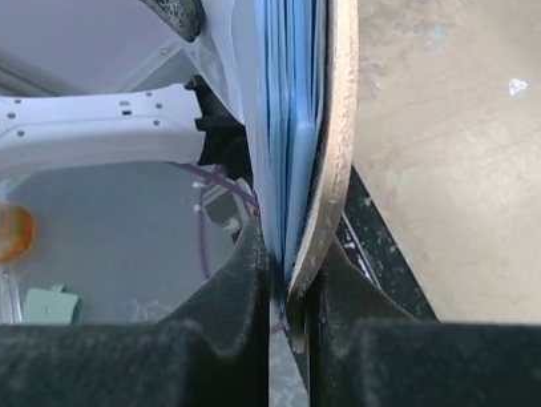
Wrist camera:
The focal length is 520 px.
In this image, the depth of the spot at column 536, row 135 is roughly 18.5 in.
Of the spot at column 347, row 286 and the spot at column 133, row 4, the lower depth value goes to the spot at column 347, row 286.
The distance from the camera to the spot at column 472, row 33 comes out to 20.7 in.
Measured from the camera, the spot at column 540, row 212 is 17.8 in away.
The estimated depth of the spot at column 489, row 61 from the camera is 20.1 in.
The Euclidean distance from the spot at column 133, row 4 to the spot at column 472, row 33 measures 17.7 in.
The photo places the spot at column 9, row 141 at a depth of 16.7 in.
